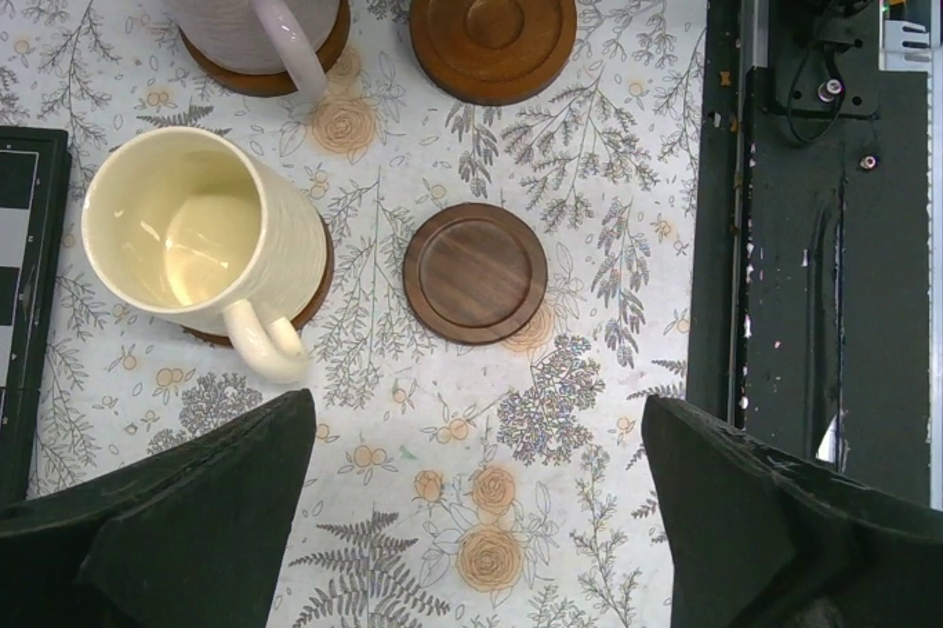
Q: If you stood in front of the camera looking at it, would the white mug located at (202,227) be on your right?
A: Yes.
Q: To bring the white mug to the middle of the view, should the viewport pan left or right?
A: Left.
